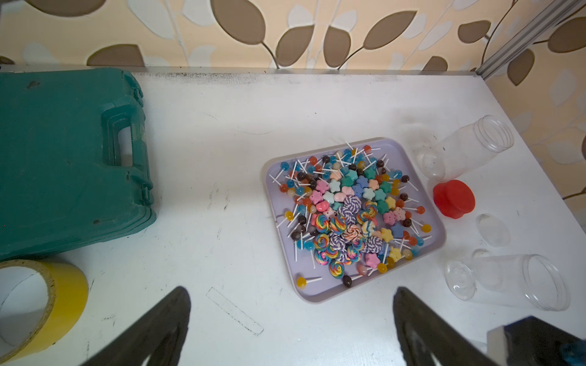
To grasp the red lid @ (454, 200), the jaws have to slide right.
With respect to the gripper tips, the lateral displacement of the green case @ (74, 200) is 10.2in to the left.
Measured from the fingertips, the jar @ (483, 139) is 16.3in away.
Relative to the jaws, the side-to-side position of the lilac tray @ (322, 290) is 1.8in to the right.
The side offset from the fingertips to the yellow tape roll @ (66, 281) works out to 10.1in to the left.
The forward offset of the lilac tray @ (322, 290) from the gripper's fingertips along the gripper's pointing direction is 5.8in.
Seen from the camera, the red lid @ (454, 200) lies at a depth of 15.6in.
